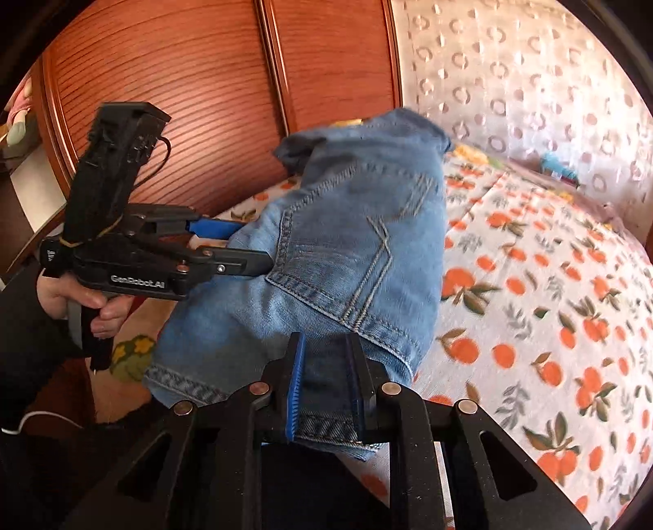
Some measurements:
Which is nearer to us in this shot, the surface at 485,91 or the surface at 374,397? Between the surface at 374,397 and the surface at 485,91, the nearer to the camera turns out to be the surface at 374,397.
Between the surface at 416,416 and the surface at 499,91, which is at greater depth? Ranking the surface at 416,416 and the surface at 499,91 by depth, the farther comes out as the surface at 499,91.
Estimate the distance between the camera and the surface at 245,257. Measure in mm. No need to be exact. The distance from the camera to the surface at 245,257 is 168 mm.
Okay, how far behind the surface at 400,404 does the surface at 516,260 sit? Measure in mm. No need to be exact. The distance from the camera to the surface at 516,260 exceeds that to the surface at 400,404 by 152 mm.
